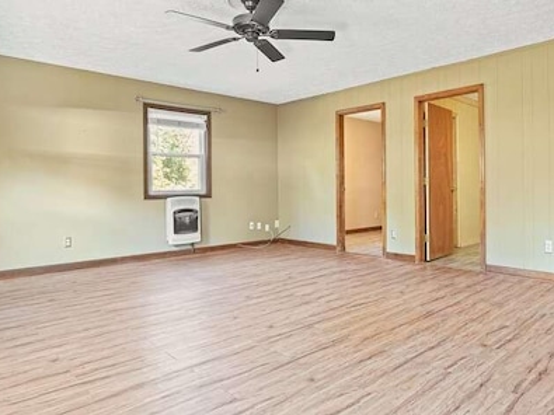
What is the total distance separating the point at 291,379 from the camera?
85.1 inches

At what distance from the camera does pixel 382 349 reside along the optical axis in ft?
8.13

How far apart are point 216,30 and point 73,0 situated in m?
1.18

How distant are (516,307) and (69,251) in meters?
4.98

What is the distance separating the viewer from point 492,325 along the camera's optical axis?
2797mm

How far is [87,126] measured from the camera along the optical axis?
5524 mm

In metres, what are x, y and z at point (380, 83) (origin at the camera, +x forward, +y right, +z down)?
(5.70, 1.49, -1.76)

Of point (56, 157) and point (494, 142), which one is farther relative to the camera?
point (56, 157)

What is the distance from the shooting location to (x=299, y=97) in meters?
6.83

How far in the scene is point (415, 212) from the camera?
528cm

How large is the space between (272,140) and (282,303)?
4317mm

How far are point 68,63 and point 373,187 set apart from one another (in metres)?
6.23

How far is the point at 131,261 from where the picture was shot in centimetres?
585

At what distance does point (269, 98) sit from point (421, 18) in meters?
3.73

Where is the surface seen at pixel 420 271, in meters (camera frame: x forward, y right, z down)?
(4.74, 1.70, 0.75)

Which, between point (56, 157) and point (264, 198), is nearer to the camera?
point (56, 157)

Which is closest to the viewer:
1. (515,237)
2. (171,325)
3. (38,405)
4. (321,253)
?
(38,405)

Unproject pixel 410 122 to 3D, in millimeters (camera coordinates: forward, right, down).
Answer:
(5318, 1789, -1130)

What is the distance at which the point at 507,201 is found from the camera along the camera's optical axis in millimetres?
4337

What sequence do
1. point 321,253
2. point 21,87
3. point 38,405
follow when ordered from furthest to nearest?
point 321,253
point 21,87
point 38,405

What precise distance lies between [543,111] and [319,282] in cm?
295

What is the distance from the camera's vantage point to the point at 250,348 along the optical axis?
2608 mm
